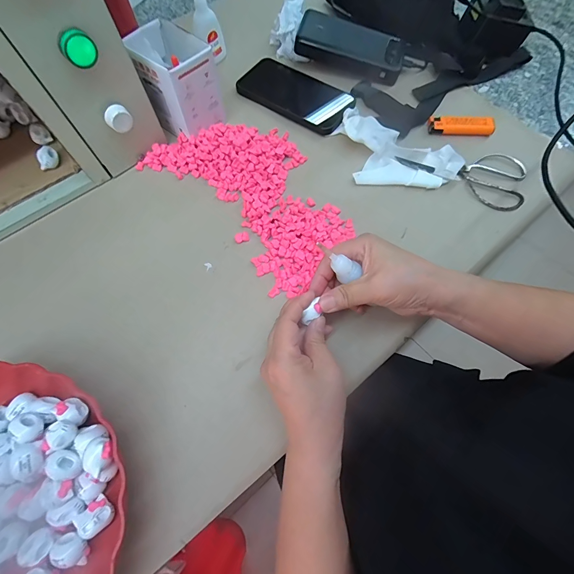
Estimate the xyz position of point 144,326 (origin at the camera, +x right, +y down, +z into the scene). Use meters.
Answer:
(-0.147, 0.041, 0.330)

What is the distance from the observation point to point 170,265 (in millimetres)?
364

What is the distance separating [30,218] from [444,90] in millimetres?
576

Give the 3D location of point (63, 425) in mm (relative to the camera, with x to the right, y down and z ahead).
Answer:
(-181, 112, 258)

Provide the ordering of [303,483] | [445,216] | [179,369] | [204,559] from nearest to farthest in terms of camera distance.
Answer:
1. [303,483]
2. [179,369]
3. [445,216]
4. [204,559]

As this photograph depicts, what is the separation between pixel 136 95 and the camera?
1.174ft

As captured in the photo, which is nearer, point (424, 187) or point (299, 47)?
point (424, 187)

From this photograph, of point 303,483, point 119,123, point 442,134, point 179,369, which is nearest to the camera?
point 303,483

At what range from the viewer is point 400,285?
264mm

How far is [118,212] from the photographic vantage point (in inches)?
15.52

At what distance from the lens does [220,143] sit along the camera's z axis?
15.78 inches

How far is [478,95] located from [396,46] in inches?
5.51

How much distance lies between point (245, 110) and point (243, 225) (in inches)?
8.08

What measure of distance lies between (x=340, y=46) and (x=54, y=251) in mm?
461

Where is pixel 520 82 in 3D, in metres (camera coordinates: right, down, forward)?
(0.346, -0.303, 0.473)

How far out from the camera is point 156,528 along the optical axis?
267mm

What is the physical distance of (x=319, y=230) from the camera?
35.9 centimetres

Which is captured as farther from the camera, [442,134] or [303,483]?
[442,134]

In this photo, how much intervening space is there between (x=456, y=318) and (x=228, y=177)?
30.1 centimetres

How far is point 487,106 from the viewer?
0.454m

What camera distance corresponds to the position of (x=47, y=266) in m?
0.362

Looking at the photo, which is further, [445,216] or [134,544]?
[445,216]

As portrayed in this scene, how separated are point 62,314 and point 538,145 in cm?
60.9
